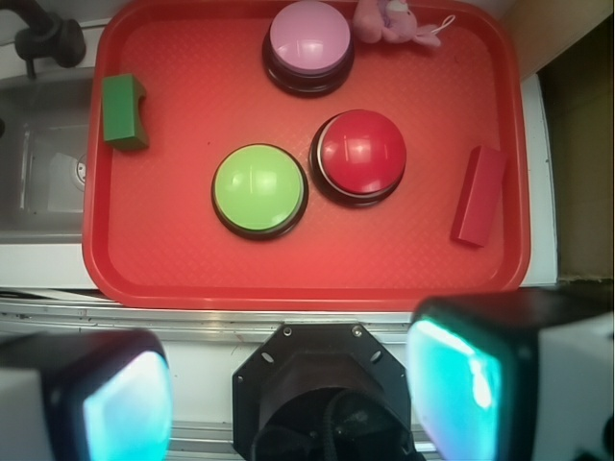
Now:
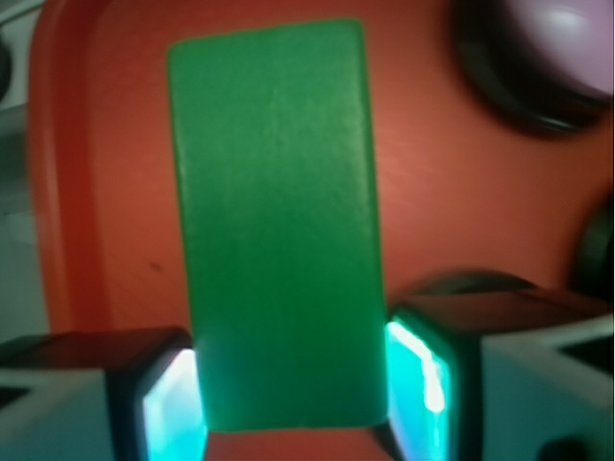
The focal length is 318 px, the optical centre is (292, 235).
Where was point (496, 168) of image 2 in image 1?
[289, 111]
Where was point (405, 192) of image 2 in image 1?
[248, 116]
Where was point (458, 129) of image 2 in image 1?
[275, 93]
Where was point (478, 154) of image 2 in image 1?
[282, 104]
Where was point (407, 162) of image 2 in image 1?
[251, 104]
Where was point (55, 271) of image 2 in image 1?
[98, 127]
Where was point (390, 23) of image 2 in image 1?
[253, 50]
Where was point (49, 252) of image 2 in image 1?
[97, 120]
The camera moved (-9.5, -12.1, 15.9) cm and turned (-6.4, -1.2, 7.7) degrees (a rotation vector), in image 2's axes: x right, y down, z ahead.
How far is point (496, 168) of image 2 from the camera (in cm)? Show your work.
Same point in image 1: (289, 111)
Lens distortion: too large to triangulate
Estimated depth ≈ 12.2 cm
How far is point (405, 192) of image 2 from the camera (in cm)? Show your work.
Same point in image 1: (248, 116)
Lens distortion: small
With the camera's turn undone = (248, 116) rotated by (6.4, 1.2, -7.7) degrees = (234, 81)
Parallax in x = 234 - 405 = -171 px
Pixels from centre = 234 - 292 = -58 px
Depth = (focal length · move right - pixels from centre · move ahead) / parallax = (318 · (-9.5) - (-58) · 15.9) / (-171) = (-3021 - (-922.2)) / (-171) = -2098.8 / (-171) = 12.3 cm
